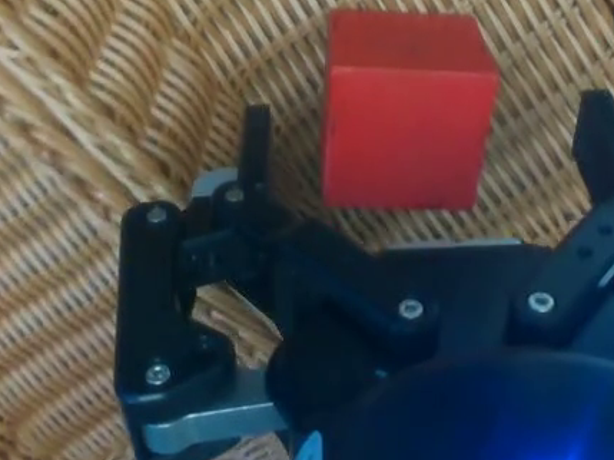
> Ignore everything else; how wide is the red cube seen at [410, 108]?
0.052 m
